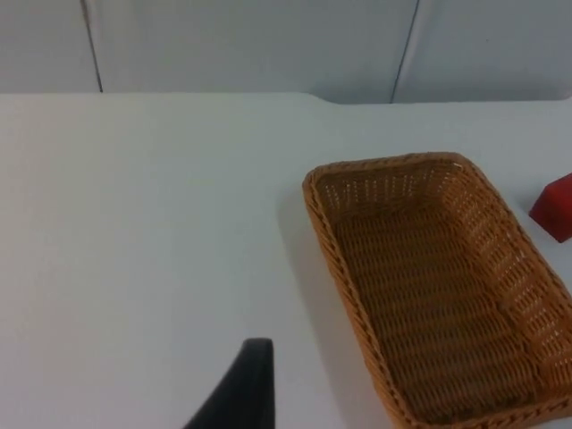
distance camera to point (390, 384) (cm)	41.9
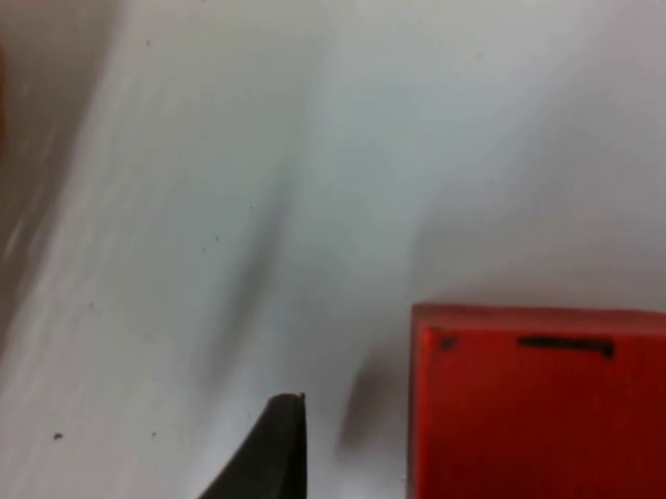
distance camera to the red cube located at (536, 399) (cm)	8.9
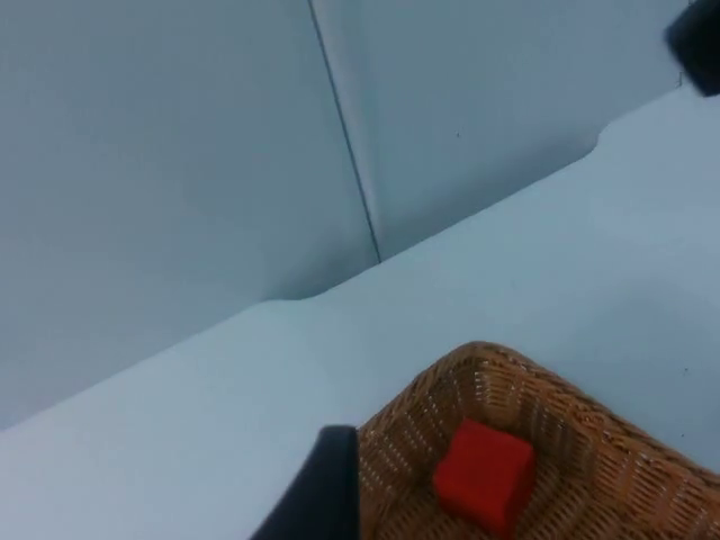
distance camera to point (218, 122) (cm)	55.3
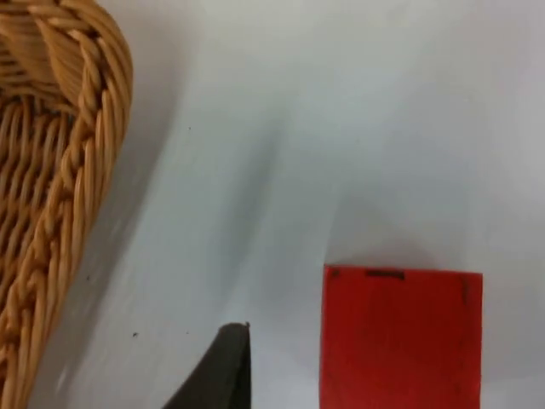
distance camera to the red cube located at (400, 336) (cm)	16.5
